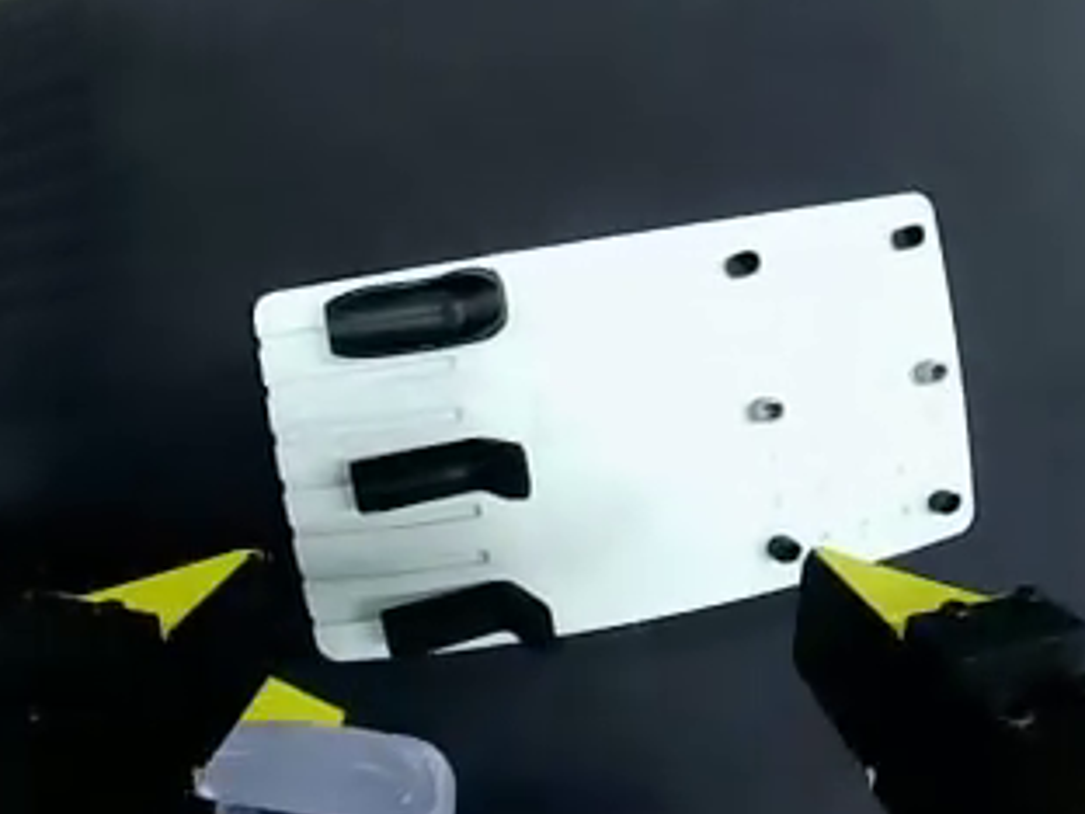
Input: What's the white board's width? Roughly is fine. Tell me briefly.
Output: Best guess: 15 cm.
